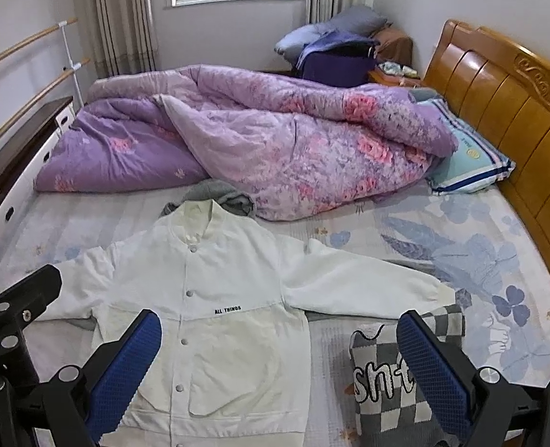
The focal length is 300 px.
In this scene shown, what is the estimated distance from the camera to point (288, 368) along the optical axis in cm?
58.7

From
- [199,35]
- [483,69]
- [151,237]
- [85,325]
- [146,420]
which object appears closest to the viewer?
[146,420]

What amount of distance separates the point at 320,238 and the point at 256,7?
2.90 metres

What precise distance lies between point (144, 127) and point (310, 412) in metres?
1.15

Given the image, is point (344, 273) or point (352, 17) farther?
point (352, 17)

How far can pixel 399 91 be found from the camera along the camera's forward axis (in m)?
0.91

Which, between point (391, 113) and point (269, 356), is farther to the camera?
point (391, 113)

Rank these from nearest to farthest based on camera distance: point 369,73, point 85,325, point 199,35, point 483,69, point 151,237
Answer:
point 85,325, point 151,237, point 483,69, point 369,73, point 199,35

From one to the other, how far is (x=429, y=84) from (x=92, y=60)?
3.36 meters

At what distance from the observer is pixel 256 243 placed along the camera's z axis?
2.698ft

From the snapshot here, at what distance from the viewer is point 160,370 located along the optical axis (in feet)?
1.82

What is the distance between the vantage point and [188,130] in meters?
0.97

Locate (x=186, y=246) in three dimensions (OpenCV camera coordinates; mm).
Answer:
(-243, 63, 791)

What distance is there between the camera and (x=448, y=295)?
692 mm

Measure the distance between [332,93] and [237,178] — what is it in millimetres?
466

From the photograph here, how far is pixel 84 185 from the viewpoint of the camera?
0.95 m

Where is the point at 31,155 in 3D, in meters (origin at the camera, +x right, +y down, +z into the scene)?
(-1.733, -0.499, 1.555)

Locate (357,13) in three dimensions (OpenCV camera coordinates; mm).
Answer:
(744, -1924, 2158)

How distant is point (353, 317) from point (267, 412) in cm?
30.1

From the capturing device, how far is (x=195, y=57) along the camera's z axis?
111.45 inches

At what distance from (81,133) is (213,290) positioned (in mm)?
981

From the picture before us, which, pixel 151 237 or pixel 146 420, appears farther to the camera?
pixel 151 237

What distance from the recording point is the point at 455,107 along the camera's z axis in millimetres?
1268
